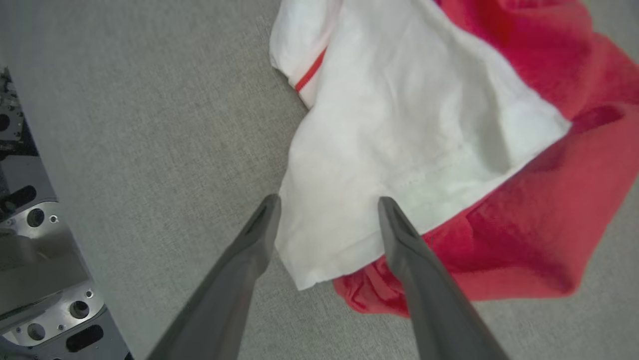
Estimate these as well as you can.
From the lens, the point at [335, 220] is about 10.7 centimeters away.
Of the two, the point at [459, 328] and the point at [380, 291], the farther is the point at [380, 291].
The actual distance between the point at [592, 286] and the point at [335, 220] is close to 18.6 centimeters.
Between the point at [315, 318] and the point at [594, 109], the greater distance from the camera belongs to the point at [315, 318].
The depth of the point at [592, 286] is 15.2 centimeters.
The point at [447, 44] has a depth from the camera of 8.7 centimeters.
